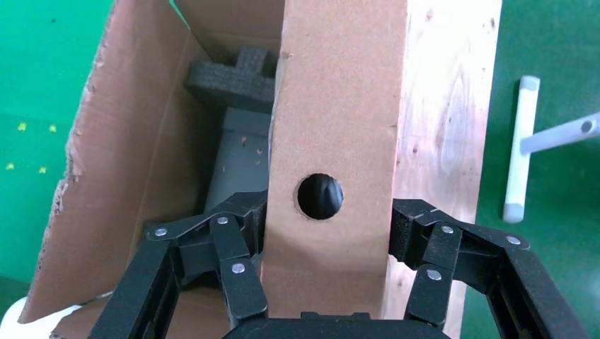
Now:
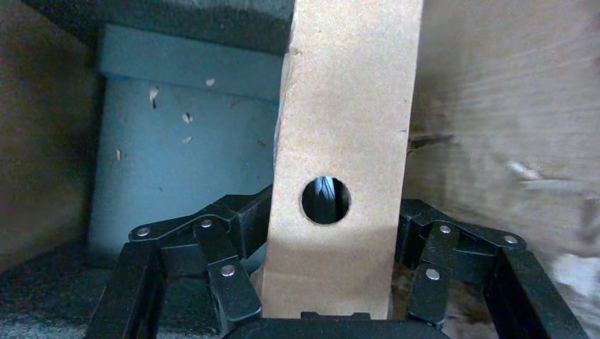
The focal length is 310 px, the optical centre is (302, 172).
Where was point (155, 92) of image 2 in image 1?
[244, 138]
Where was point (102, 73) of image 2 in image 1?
[223, 128]
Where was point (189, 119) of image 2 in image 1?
[261, 152]
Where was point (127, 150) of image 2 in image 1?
[229, 167]
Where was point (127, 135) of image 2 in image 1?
[230, 159]
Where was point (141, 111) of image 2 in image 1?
[238, 148]
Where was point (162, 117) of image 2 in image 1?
[248, 151]
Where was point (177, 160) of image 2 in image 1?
[253, 173]
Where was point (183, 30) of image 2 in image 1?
[263, 110]
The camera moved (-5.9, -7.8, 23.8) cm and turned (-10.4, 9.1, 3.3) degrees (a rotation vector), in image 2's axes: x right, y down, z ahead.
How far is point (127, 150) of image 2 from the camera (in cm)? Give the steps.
Match in image 1: (229, 167)
Lens distortion: small
Corrected for the turn = (229, 167) rotated by (10.4, -9.1, -3.3) degrees = (171, 114)
Shift in x = 171 - 127 = 44 px
Pixels from centre = 171 - 302 = -131 px
Depth = (focal length × move right - pixels from centre × move ahead) / shift = (310 × (-5.9) - (-131) × 23.8) / 44 = (-1829 - (-3117.8)) / 44 = 1288.8 / 44 = 29.3 cm
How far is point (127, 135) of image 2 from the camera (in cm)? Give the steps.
Match in image 1: (230, 159)
Lens distortion: small
Corrected for the turn = (230, 159) rotated by (10.4, -9.1, -3.3) degrees = (171, 105)
Shift in x = 171 - 127 = 44 px
Pixels from centre = 171 - 302 = -131 px
Depth = (focal length × move right - pixels from centre × move ahead) / shift = (310 × (-5.9) - (-131) × 23.8) / 44 = (-1829 - (-3117.8)) / 44 = 1288.8 / 44 = 29.3 cm
